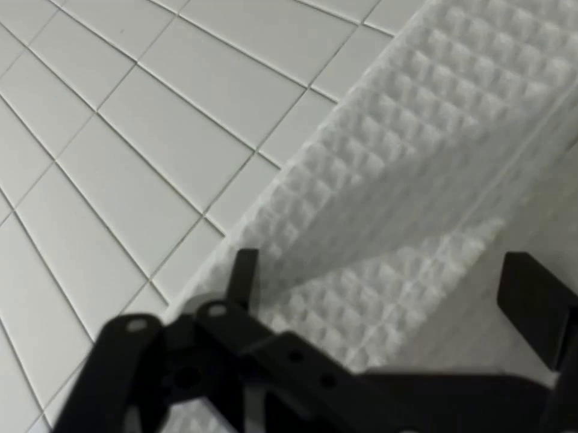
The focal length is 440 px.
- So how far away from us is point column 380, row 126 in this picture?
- 15.8 cm
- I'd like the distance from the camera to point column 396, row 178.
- 15.6 cm
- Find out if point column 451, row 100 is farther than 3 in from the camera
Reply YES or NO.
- YES
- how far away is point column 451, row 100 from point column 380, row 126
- 2.6 cm
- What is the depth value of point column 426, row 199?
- 15.6 cm
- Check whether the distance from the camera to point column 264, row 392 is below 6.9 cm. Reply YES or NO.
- NO
